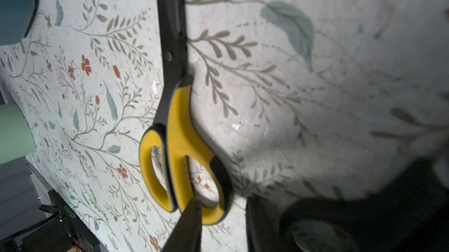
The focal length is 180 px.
finger alignment to the yellow-handled scissors at (172, 133): 3.1 cm to the left and 2.9 cm up.
the yellow-handled scissors at (172, 133) forward offset from the fingertips along the tool axis: 2.0 cm.
